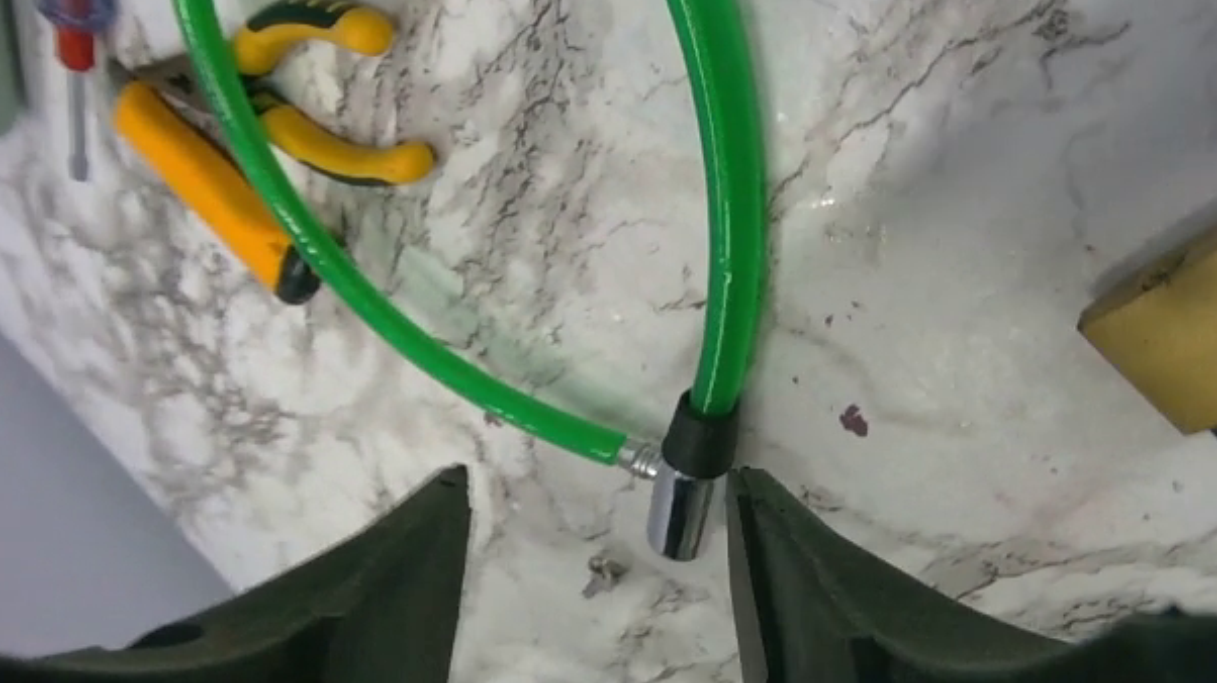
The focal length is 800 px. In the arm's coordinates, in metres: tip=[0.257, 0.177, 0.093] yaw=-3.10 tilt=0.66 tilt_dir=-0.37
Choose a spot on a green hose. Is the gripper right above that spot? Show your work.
Green hose: pixel (718, 65)
Spot straight below the gripper: (801, 307)
Offset right in the image ≈ -0.021 m
Offset up in the image ≈ 0.059 m
Image right, in the arm's axes = (cos(yaw), sin(yaw)) = (cos(-3.10), sin(-3.10)) = (-0.999, -0.042)
Image up, in the arm's axes = (-sin(yaw), cos(yaw)) = (0.042, -0.999)
Move = offset right × image right + offset up × image up = -0.021 × (-0.999, -0.042) + 0.059 × (0.042, -0.999) = (0.023, -0.058) m
Target = tip + move = (0.257, 0.177) + (0.023, -0.058) = (0.280, 0.119) m
Distance to move = √(0.023² + (-0.058)²) = 0.062 m
Lined up (within 0.02 m)? 0.062 ≥ 0.02, so no
